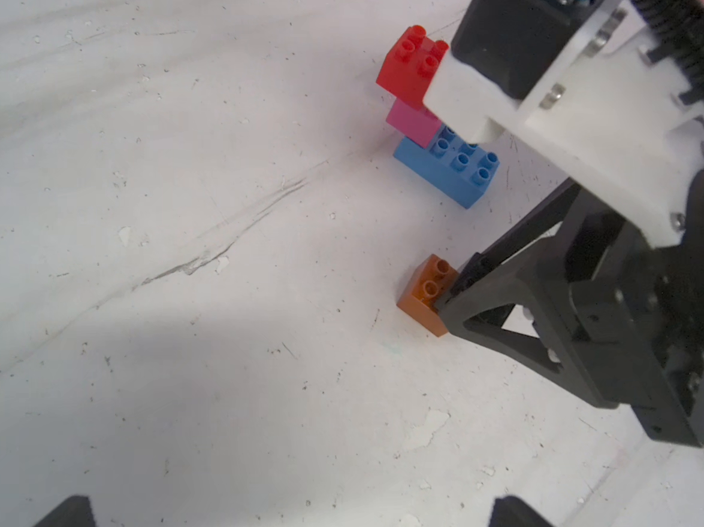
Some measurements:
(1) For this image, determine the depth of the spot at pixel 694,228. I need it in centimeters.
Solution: Around 14.5 centimeters.
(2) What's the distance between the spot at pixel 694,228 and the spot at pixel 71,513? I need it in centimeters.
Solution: Approximately 19.0 centimeters.
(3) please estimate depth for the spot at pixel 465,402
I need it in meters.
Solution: Around 0.237 meters.
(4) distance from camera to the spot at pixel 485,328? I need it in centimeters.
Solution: I'd estimate 21.7 centimeters.
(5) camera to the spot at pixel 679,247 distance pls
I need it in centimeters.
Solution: That's 14.6 centimeters.
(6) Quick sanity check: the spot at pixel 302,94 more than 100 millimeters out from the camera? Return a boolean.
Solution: true
